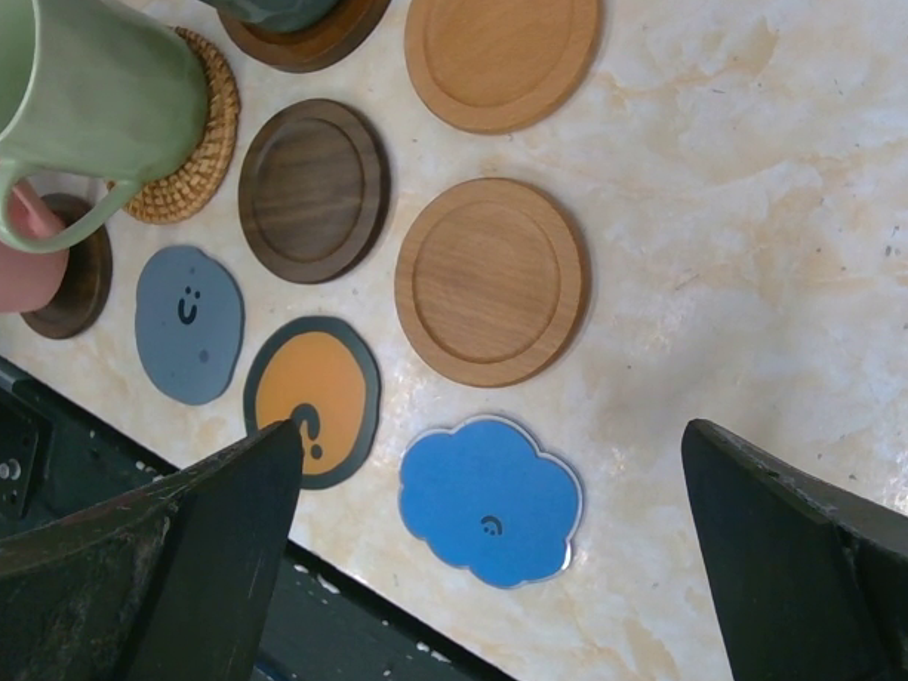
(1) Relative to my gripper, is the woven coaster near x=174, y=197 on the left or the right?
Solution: left
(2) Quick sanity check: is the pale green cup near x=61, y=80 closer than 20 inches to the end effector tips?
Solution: yes
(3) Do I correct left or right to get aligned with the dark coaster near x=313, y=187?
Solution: left
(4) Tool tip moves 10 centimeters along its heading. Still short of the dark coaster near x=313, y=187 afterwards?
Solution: yes
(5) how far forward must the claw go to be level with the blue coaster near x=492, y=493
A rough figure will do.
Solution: around 5 centimeters
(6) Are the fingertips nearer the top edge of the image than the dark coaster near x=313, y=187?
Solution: no
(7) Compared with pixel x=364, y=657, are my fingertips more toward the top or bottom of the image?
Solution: top
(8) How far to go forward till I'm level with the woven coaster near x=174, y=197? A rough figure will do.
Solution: around 21 centimeters
